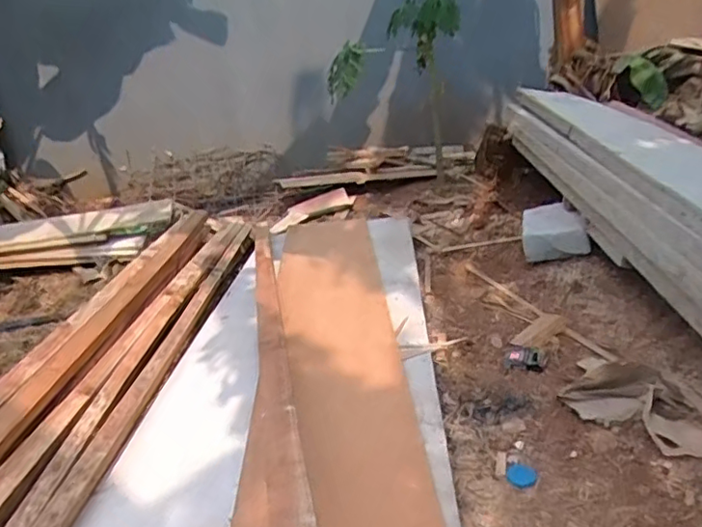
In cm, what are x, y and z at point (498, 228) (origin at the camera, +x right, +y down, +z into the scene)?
(57.7, -13.8, 239.9)

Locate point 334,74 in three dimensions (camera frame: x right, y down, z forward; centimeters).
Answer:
(-7.1, -79.3, 257.4)

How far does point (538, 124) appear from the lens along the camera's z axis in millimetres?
2287

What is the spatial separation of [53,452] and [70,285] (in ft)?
4.591

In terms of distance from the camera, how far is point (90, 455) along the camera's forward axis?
115.1cm

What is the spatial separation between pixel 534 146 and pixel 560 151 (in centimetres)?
33.9

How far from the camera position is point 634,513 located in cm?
104.3

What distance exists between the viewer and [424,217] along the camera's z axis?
2703 millimetres

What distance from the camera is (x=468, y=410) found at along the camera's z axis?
1.355 metres

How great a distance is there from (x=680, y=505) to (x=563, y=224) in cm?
106.2

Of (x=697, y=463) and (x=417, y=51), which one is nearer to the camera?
(x=697, y=463)

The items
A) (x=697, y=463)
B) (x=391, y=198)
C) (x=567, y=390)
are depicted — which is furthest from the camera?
(x=391, y=198)

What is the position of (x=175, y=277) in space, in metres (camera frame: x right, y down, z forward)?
(-0.574, 0.046, 1.994)

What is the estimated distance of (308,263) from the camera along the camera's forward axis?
7.104 feet

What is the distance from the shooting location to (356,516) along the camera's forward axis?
979 mm

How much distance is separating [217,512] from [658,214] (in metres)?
1.159

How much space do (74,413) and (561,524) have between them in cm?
95.5

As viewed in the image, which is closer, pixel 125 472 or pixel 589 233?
pixel 125 472

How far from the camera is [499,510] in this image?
1.085 m

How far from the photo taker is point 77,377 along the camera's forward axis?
141.4 cm

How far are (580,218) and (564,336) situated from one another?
481 mm

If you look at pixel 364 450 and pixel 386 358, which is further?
pixel 386 358

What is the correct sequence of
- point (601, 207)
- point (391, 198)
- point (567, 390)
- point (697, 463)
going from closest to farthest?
point (697, 463)
point (567, 390)
point (601, 207)
point (391, 198)
